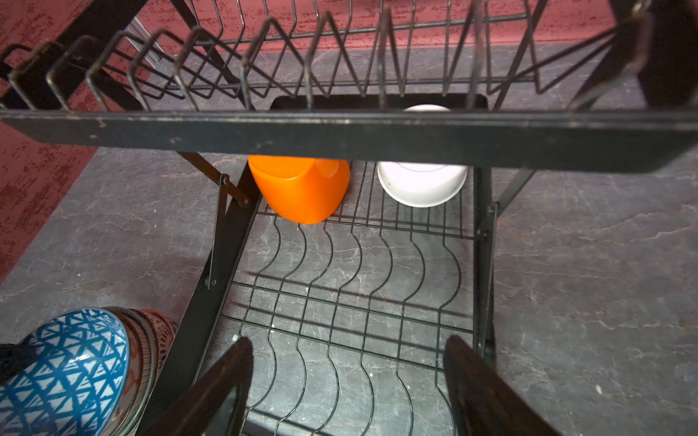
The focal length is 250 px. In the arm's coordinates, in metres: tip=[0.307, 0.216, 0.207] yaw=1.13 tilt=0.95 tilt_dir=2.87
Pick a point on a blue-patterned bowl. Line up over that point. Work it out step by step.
Blue-patterned bowl: pixel (61, 397)
Going straight down, the gripper lands at: (386, 349)
Error right in the picture ≈ -0.246 m
Error up in the picture ≈ -0.033 m
Picture right, in the arm's axes = (cos(yaw), sin(yaw)) = (cos(1.13), sin(1.13)) = (0.427, 0.904)
Picture up, in the arm's axes = (-sin(yaw), cos(yaw)) = (-0.904, 0.427)
Move = error right × picture right + error up × picture up = -0.246 × (0.427, 0.904) + (-0.033) × (-0.904, 0.427) = (-0.075, -0.236) m
Target = tip + move = (0.307, 0.216) + (-0.075, -0.236) = (0.232, -0.020) m
Length of the move = √((-0.075)² + (-0.236)²) = 0.248 m
Lined up before the move (within 0.02 m)? 0.248 ≥ 0.02, so no
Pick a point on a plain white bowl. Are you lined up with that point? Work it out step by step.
Plain white bowl: pixel (422, 185)
Going straight down, the gripper lands at: (386, 349)
Error right in the picture ≈ 0.052 m
Error up in the picture ≈ 0.143 m
Picture right, in the arm's axes = (cos(yaw), sin(yaw)) = (cos(1.13), sin(1.13)) = (0.427, 0.904)
Picture up, in the arm's axes = (-sin(yaw), cos(yaw)) = (-0.904, 0.427)
Move = error right × picture right + error up × picture up = 0.052 × (0.427, 0.904) + 0.143 × (-0.904, 0.427) = (-0.107, 0.108) m
Target = tip + move = (0.307, 0.216) + (-0.107, 0.108) = (0.200, 0.324) m
Length of the move = √((-0.107)² + 0.108²) = 0.152 m
Lined up (within 0.02 m)? 0.152 ≥ 0.02, so no
